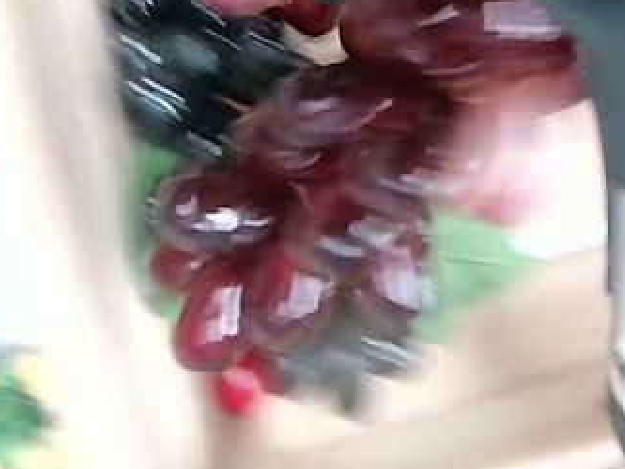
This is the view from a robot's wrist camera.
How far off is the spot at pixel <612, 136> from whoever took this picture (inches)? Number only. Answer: 2.7
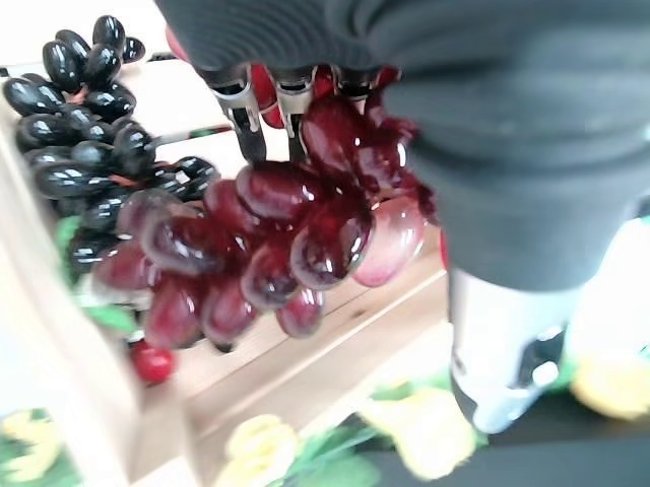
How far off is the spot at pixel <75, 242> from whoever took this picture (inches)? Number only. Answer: 6.6
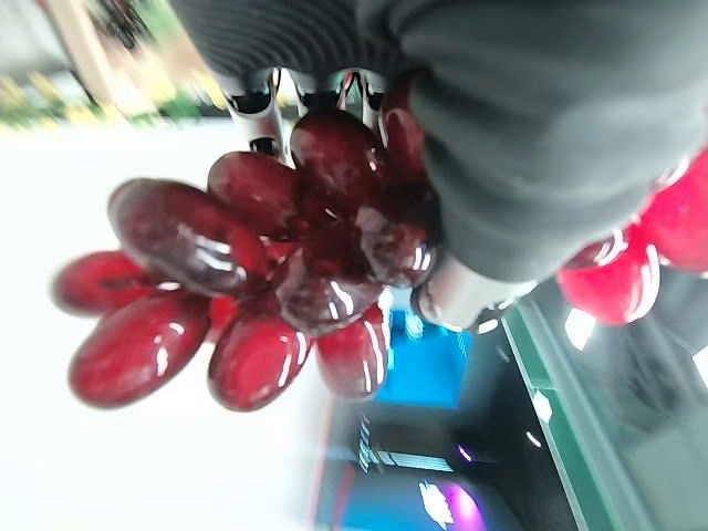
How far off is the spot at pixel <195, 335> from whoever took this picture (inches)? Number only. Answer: 3.9
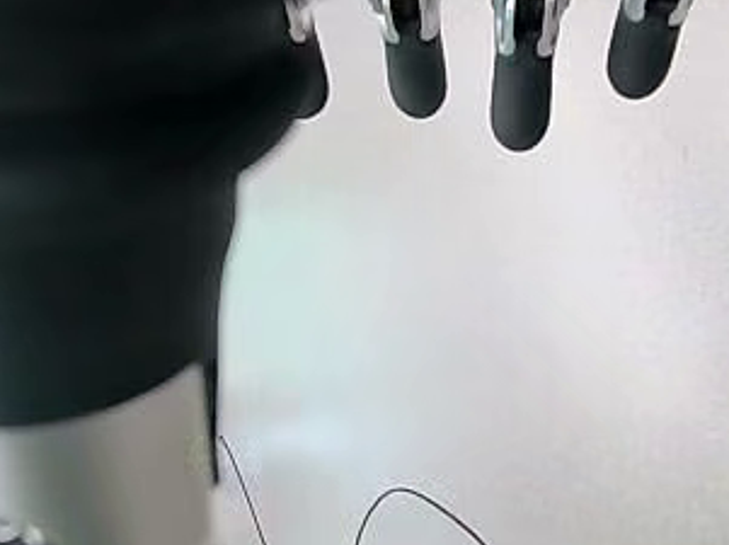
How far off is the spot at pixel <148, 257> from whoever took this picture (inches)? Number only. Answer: 2.5
